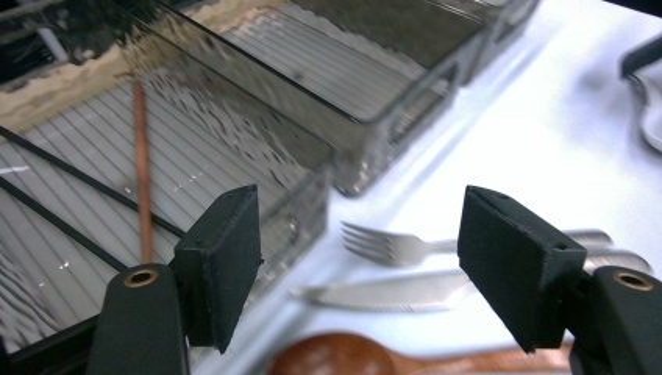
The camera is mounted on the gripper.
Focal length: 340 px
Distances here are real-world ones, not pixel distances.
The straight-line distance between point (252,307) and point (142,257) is 7.9 cm.
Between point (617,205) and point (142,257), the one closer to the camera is point (142,257).
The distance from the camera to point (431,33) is 30.3 cm.
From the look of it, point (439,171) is 26.4 cm from the camera.
